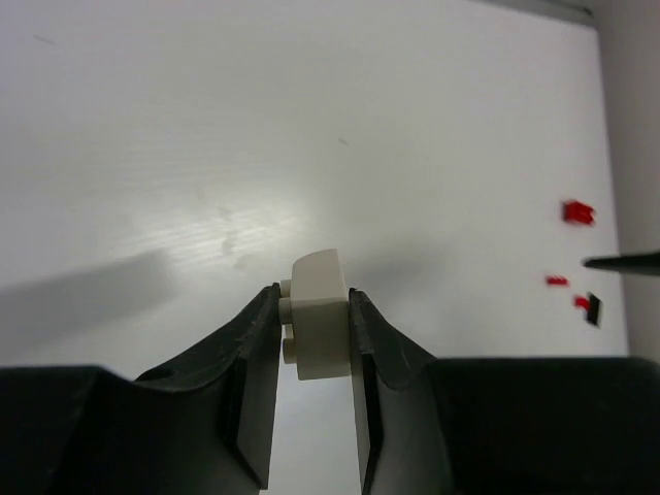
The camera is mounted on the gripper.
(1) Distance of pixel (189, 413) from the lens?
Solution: 5 cm
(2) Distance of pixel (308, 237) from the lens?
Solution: 33 cm
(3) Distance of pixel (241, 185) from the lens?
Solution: 30 cm
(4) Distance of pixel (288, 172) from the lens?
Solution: 32 cm
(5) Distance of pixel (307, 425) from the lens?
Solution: 33 cm
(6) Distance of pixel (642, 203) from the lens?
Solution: 77 cm
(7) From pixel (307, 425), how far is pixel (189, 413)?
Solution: 31 cm
